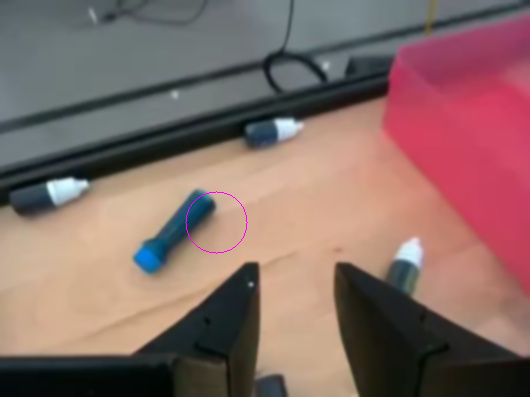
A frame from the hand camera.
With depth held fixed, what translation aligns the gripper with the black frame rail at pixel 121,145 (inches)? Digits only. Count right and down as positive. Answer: (-4.7, -0.2)
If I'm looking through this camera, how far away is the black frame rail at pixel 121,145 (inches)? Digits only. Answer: 11.2
